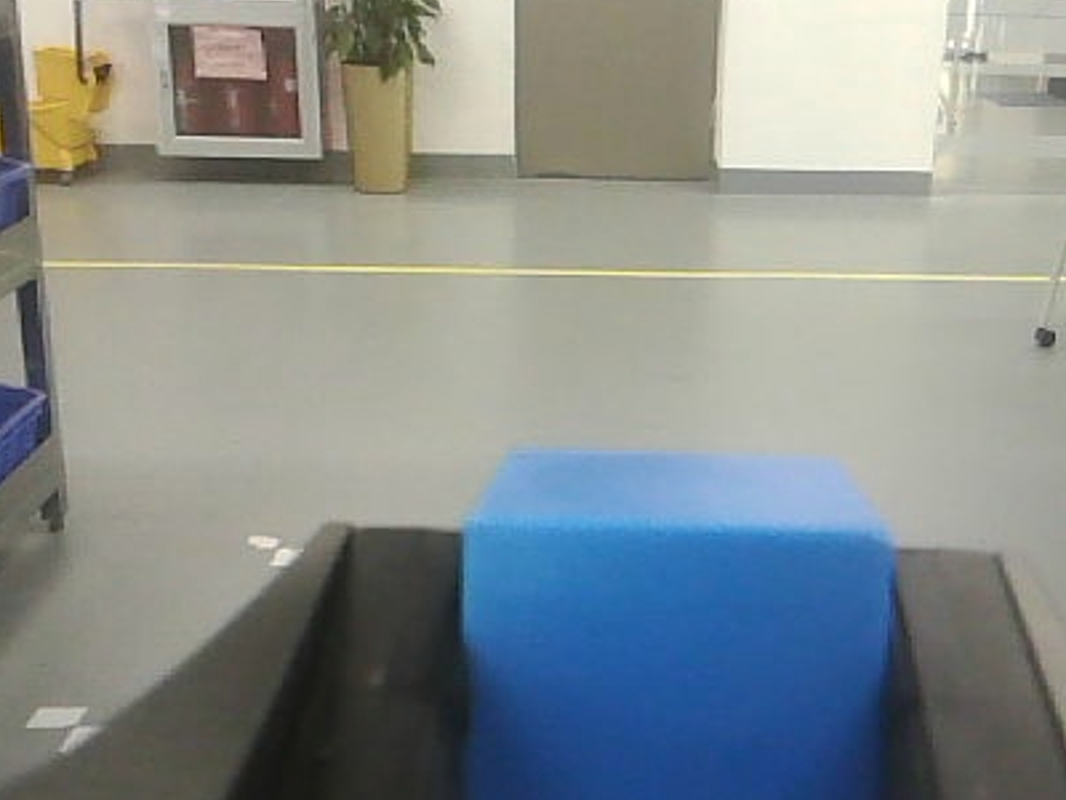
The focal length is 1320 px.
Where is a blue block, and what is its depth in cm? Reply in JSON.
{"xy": [680, 705], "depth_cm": 10.0}
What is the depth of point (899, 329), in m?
3.578
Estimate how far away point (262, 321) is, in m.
3.522
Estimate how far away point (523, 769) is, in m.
0.100
